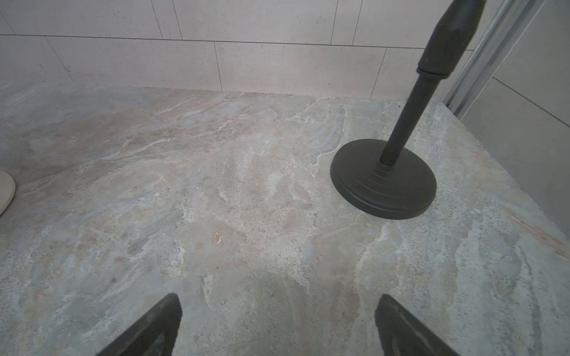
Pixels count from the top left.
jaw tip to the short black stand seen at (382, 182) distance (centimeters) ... 18.2
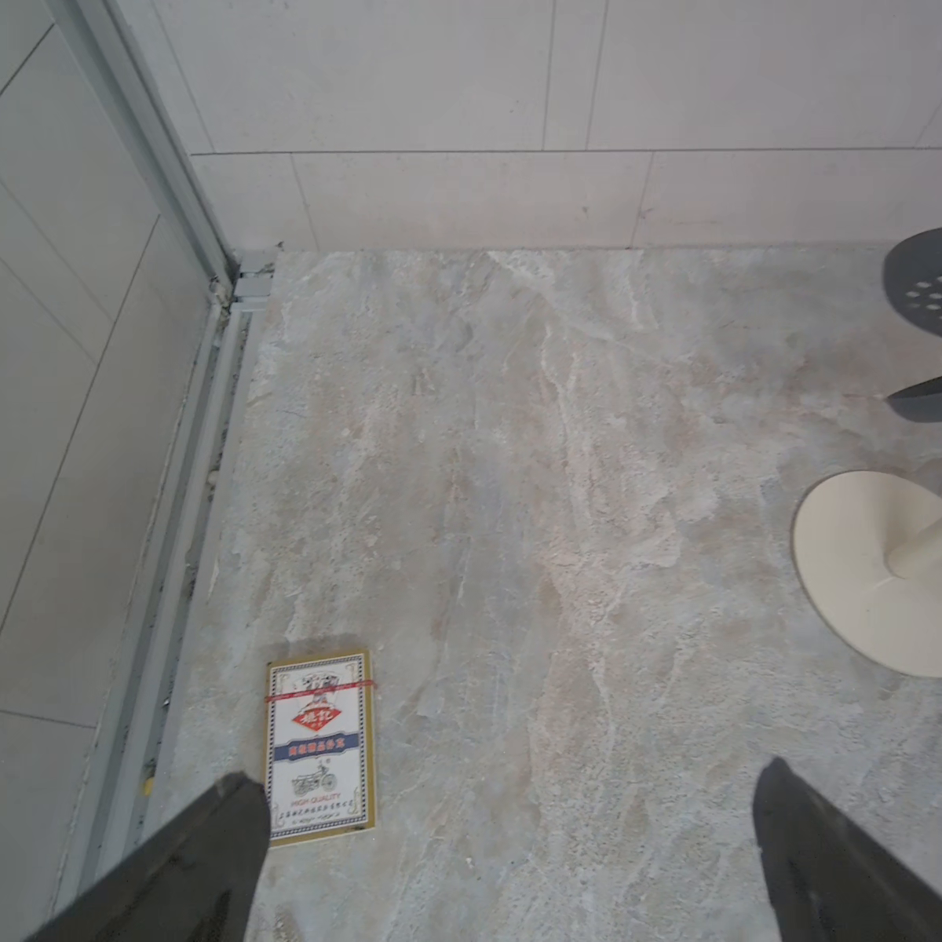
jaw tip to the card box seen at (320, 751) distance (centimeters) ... 22.6
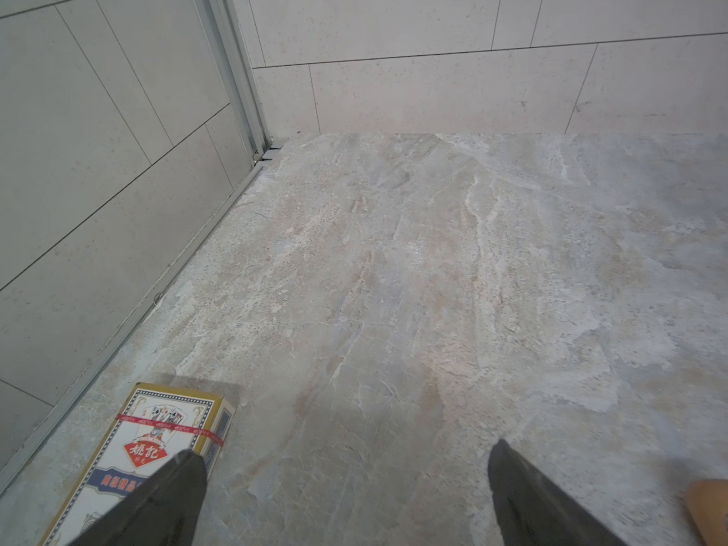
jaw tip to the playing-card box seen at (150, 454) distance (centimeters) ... 12.1
